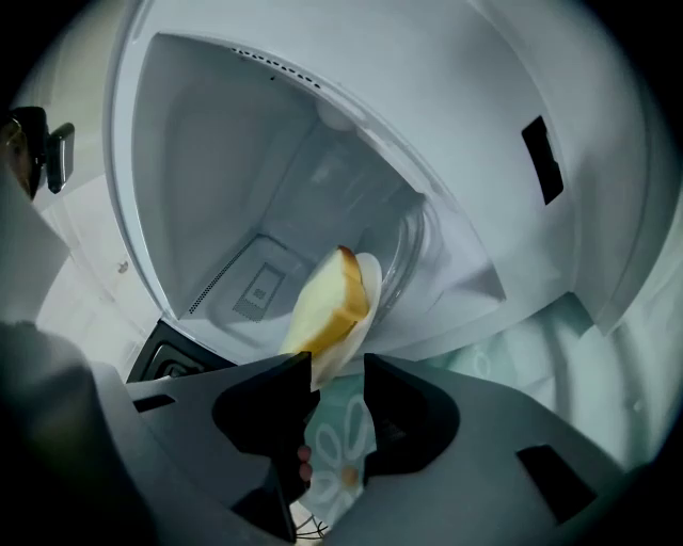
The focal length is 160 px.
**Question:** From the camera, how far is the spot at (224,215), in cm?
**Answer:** Approximately 20.0 cm

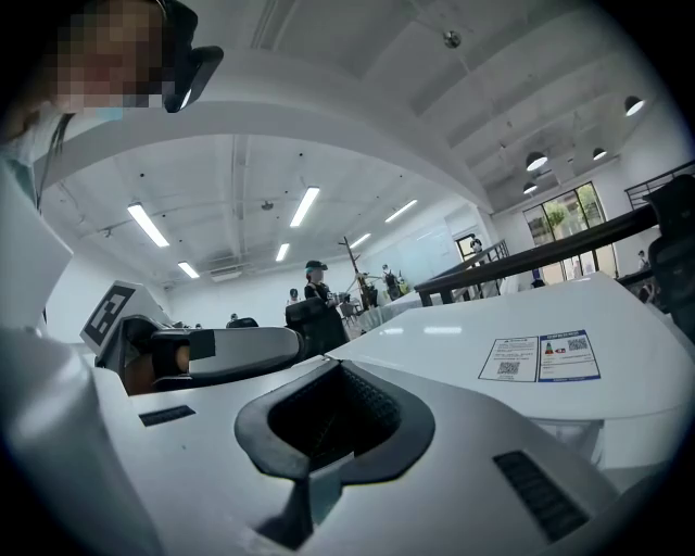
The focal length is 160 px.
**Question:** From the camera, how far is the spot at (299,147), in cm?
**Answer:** Approximately 217.7 cm

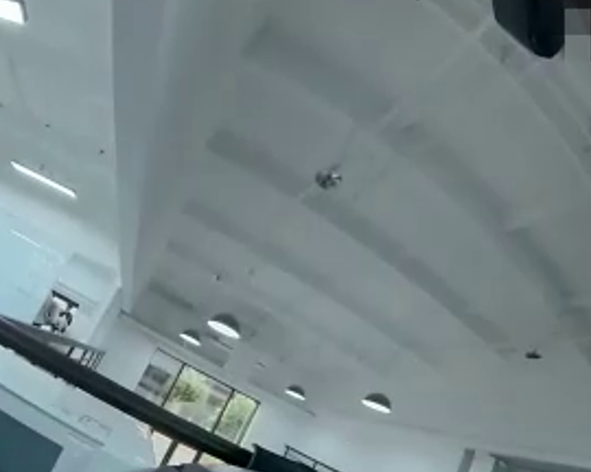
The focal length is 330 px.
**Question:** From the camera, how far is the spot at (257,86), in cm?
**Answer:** Approximately 289.6 cm

